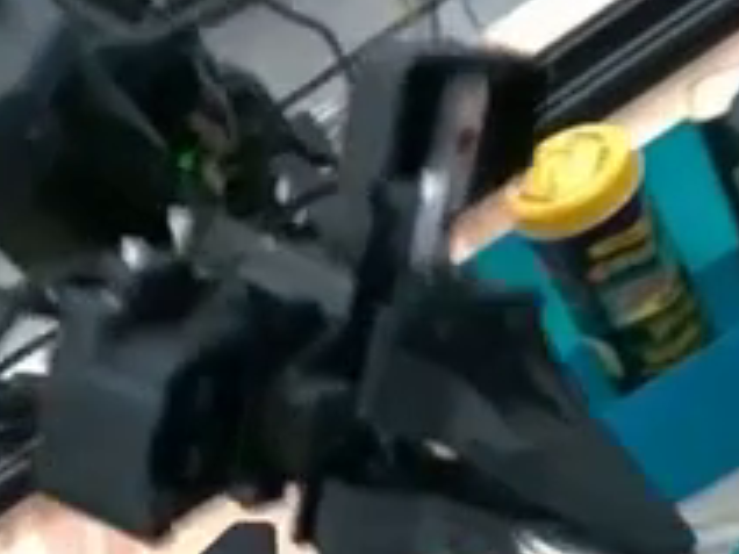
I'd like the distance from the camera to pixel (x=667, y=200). Estimated at 513 mm.
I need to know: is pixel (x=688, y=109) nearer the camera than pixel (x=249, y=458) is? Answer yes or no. no
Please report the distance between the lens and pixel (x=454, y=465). 271 mm.
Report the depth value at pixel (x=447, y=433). 259 mm.
